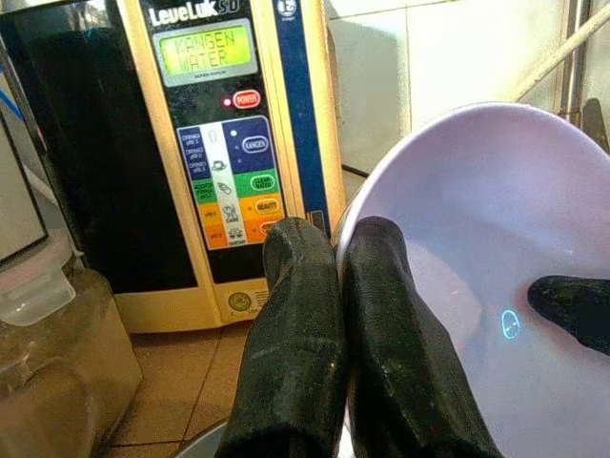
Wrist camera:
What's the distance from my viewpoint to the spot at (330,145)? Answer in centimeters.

about 28.8 centimeters

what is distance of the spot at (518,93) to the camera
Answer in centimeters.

about 39.3 centimeters

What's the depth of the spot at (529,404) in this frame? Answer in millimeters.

about 149 millimeters

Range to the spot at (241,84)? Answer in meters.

about 0.269 meters

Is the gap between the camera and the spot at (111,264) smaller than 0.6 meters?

yes

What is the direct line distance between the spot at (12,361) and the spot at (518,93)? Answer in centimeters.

about 46.9 centimeters

